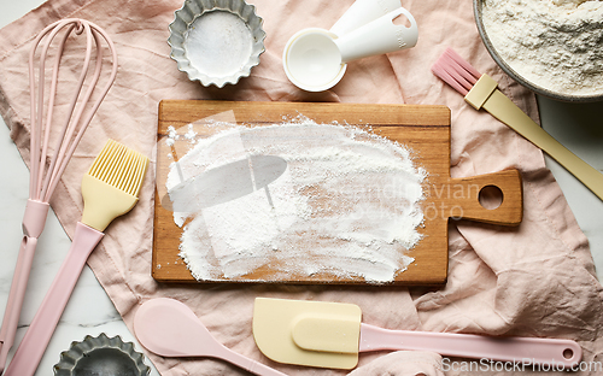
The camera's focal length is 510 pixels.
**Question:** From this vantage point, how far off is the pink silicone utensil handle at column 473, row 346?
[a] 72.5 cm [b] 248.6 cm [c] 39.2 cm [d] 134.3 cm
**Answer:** c

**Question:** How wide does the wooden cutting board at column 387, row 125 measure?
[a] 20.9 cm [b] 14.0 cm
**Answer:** b

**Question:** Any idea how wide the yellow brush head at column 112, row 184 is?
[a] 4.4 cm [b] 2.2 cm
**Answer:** a

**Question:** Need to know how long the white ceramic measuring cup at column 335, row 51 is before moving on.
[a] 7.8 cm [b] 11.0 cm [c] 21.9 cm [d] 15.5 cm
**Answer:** b

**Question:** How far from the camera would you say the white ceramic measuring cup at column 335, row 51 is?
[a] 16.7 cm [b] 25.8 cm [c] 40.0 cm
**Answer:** c

